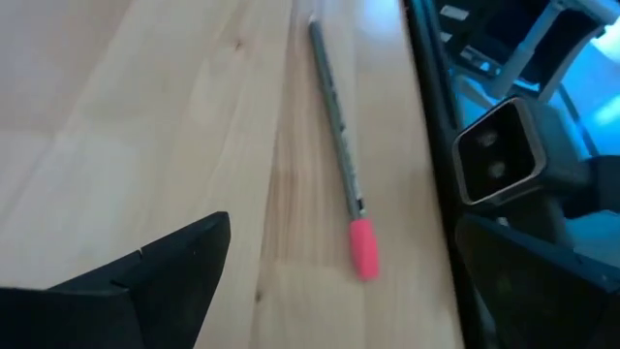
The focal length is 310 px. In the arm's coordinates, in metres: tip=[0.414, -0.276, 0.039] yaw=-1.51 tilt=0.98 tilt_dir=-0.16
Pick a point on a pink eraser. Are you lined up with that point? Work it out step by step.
Pink eraser: at (364, 250)
Where the gripper would land, going straight down: (310, 265)
Gap right in the image ~ 0.022 m
Gap up in the image ~ 0.007 m
Image right, in the arm's axes = (cos(yaw), sin(yaw)) = (cos(-1.51), sin(-1.51)) = (0.061, -0.998)
Image up, in the arm's axes = (-sin(yaw), cos(yaw)) = (0.998, 0.061)
Move = gap right * image right + gap up * image up = 0.022 * (0.061, -0.998) + 0.007 * (0.998, 0.061) = (0.008, -0.022) m
Target = tip + move = (0.414, -0.276) + (0.008, -0.022) = (0.422, -0.298) m
Distance to move = sqrt(0.008**2 + (-0.022)**2) = 0.023 m
Lined up (within 0.02 m)? 0.023 >= 0.02, so no
